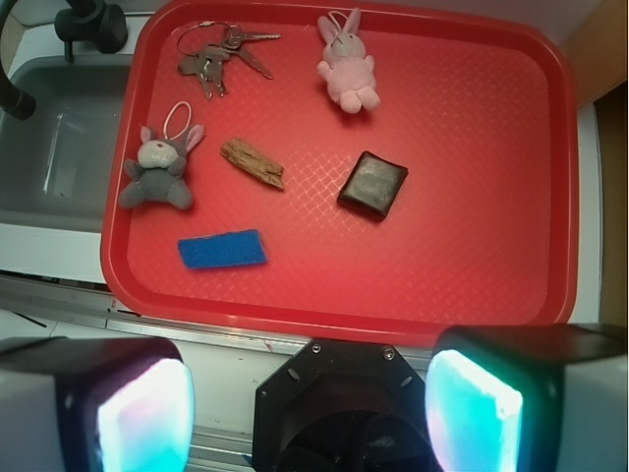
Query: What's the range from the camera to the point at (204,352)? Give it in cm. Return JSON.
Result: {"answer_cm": 28.2}
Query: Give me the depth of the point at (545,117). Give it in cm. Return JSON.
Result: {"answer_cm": 29.4}
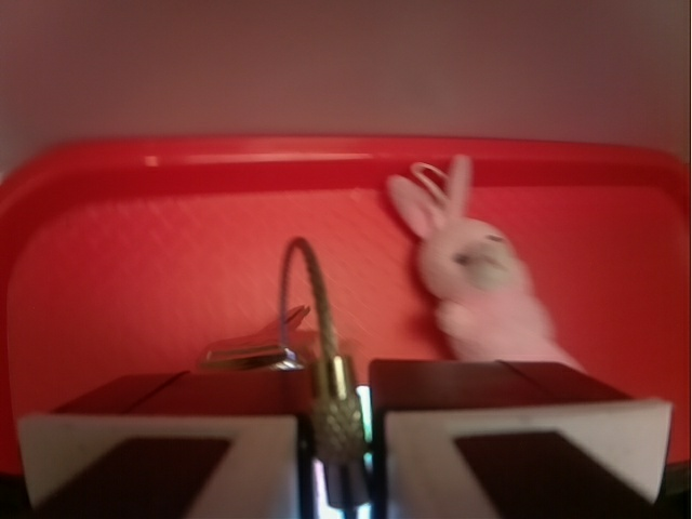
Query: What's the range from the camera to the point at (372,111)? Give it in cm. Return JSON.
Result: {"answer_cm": 16.9}
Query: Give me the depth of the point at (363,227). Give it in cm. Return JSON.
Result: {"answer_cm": 17.3}
